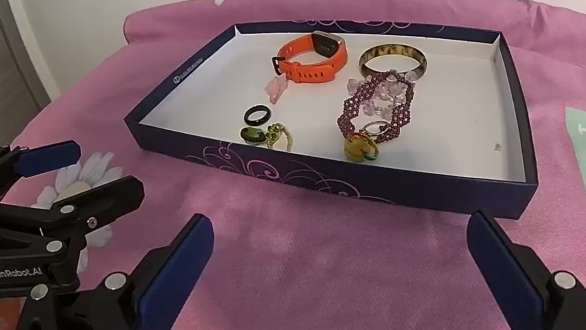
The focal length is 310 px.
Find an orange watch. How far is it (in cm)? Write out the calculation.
Location: (330, 46)
Edges: (272, 57), (347, 57)
Apparent span = 347 − 272 = 75 px
Actual span ≈ 7.0 cm
Depth = focal length × actual span ÷ apparent span = 310 × 7.0 ÷ 75 = 28.9 cm
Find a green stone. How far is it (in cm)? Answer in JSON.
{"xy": [253, 136], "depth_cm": 21.8}
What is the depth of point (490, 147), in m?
0.196
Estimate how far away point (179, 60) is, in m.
0.387
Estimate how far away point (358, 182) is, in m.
0.169
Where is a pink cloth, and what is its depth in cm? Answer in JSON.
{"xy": [330, 315], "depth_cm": 12.5}
